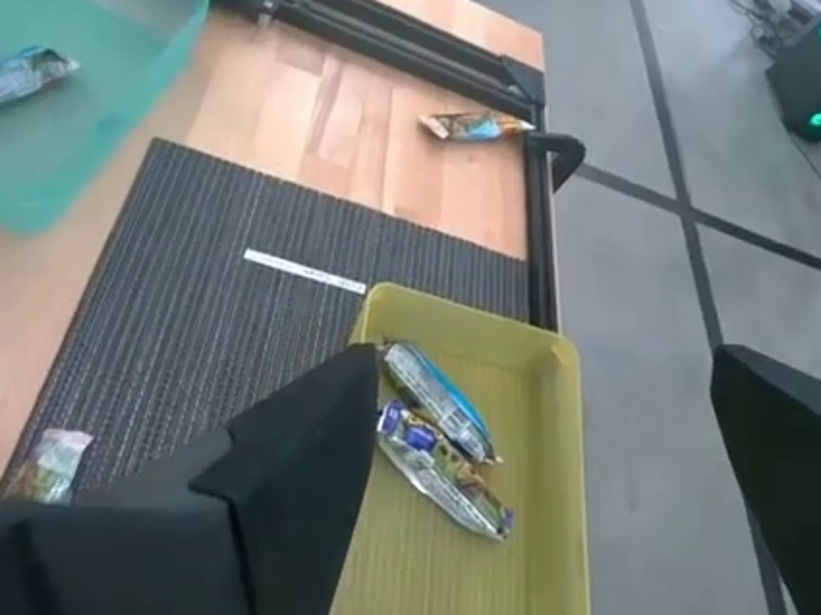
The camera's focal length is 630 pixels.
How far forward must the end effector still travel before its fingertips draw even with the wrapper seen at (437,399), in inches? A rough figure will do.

roughly 13 inches

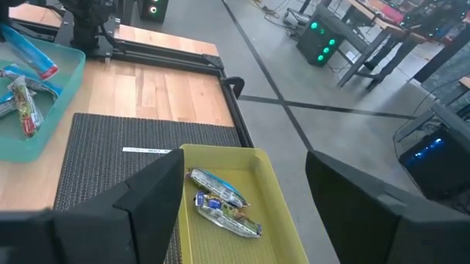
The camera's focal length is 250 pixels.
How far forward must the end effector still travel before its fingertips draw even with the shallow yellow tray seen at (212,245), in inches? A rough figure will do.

roughly 9 inches

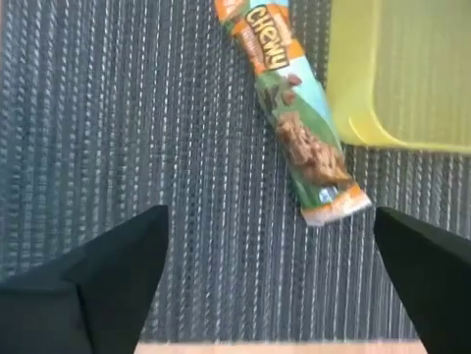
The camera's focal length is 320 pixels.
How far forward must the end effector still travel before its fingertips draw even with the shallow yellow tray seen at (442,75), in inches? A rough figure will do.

roughly 5 inches

